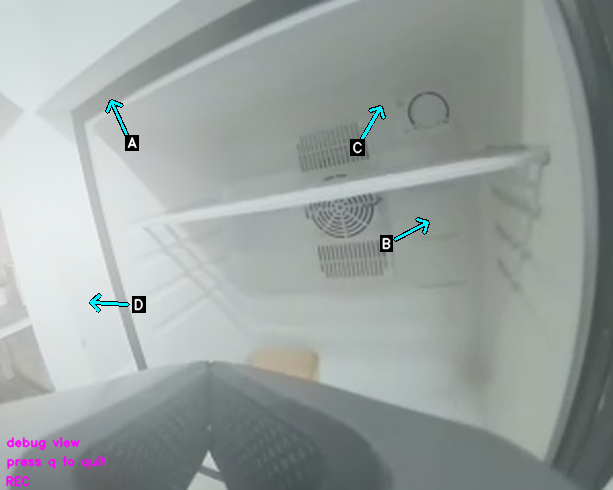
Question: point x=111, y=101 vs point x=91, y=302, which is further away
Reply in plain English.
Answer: It's point x=91, y=302.

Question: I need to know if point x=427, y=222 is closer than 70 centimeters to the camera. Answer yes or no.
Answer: Yes.

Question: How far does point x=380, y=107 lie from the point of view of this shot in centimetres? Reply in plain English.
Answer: Approximately 35.7 centimeters.

